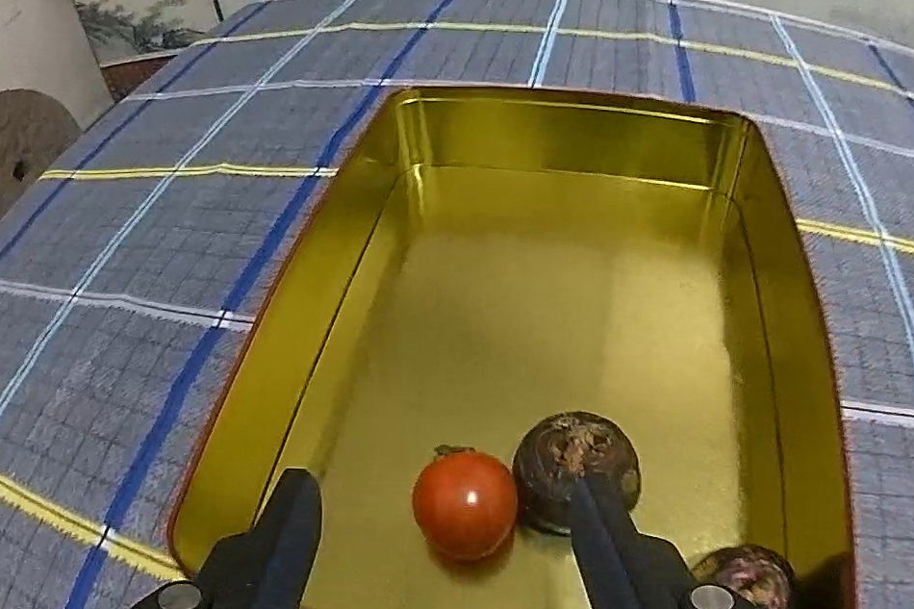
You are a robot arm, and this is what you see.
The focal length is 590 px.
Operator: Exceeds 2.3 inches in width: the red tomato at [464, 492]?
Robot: No
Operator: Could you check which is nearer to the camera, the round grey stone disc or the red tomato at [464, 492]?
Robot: red tomato
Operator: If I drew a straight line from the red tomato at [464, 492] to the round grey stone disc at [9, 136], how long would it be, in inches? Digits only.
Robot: 62.4
